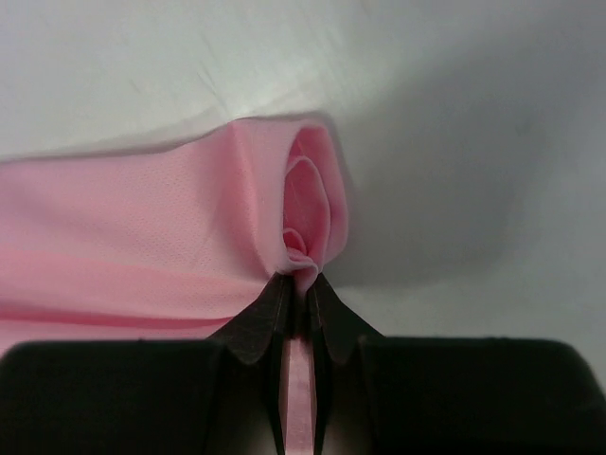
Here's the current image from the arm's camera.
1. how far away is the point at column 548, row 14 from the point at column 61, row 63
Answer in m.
0.158 meters
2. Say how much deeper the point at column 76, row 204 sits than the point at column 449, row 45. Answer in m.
0.039 meters
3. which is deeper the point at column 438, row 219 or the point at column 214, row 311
the point at column 214, row 311
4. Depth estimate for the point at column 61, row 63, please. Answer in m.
0.133 meters
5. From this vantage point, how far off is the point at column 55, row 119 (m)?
0.143 meters
